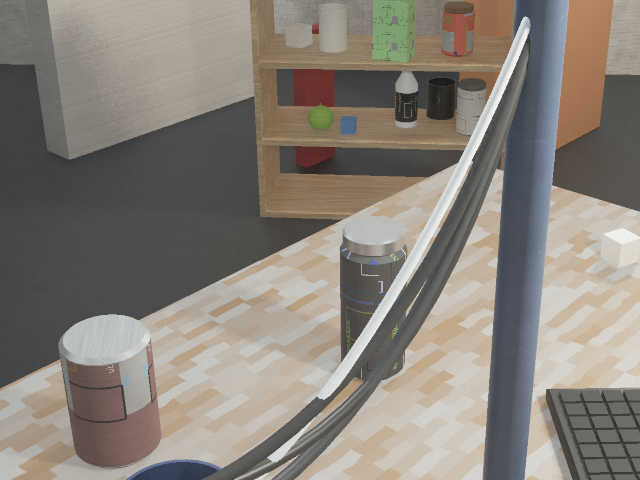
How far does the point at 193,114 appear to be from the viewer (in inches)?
137.45

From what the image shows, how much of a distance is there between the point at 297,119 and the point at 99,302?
2.591 ft

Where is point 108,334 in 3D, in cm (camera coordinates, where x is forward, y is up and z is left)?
(82.8, -7.7, 17.3)

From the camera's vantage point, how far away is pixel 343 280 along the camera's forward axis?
917 mm

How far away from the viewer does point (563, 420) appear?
87.1 centimetres

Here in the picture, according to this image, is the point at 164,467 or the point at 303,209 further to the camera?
the point at 303,209

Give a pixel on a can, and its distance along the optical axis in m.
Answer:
[111,390], 0.808 m

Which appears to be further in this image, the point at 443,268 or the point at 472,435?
the point at 472,435

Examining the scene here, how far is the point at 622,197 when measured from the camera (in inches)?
112.24

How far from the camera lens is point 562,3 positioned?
52.1cm

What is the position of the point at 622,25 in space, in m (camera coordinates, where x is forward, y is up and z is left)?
(3.757, 0.794, -1.120)

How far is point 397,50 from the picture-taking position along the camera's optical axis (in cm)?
255.1

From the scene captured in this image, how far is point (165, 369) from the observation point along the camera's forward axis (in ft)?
3.204

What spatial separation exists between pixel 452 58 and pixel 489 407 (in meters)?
2.032

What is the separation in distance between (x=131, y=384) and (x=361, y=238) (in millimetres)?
234

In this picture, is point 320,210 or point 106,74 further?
point 106,74

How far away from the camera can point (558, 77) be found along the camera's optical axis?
54.0cm

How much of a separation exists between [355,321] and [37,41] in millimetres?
2403
